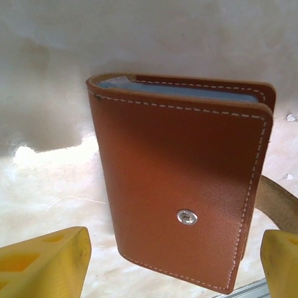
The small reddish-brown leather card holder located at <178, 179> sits 23 mm from the gripper's fingertips.
